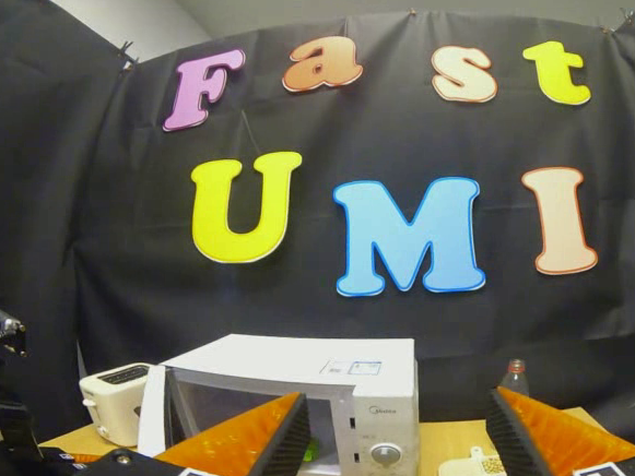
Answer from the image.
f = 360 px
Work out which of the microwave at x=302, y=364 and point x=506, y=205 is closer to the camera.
The microwave at x=302, y=364.
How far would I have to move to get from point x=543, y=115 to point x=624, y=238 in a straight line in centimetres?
Straight line: 44.2 cm.
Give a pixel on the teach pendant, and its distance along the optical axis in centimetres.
The camera can't see the teach pendant from here.
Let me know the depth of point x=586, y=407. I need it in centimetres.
Depth: 59.6 cm.
